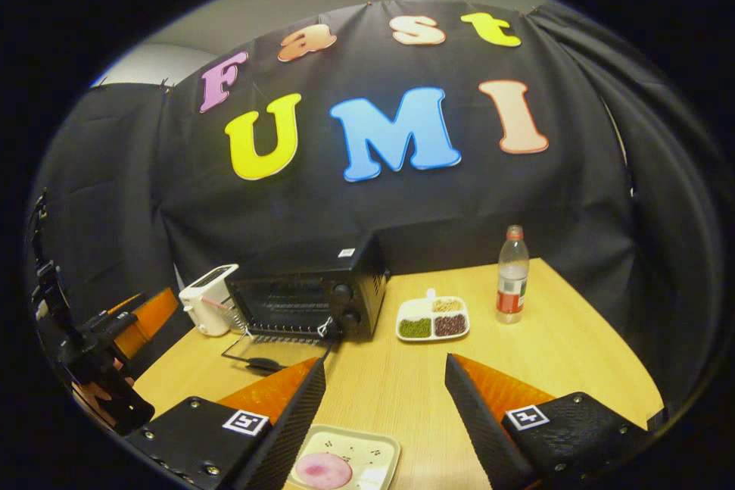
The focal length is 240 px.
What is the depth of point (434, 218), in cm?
67.2
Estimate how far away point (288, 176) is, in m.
0.678
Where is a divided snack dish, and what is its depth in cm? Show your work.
Location: (431, 316)
Opposite edges: (397, 317), (467, 312)
Apparent size = √((467 − 397)² + (317 − 312)²) = 70 px
Real size ≈ 15.9 cm
Depth = focal length × real size / apparent size = 240 × 15.9 / 70 = 54.5 cm
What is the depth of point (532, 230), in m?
0.641
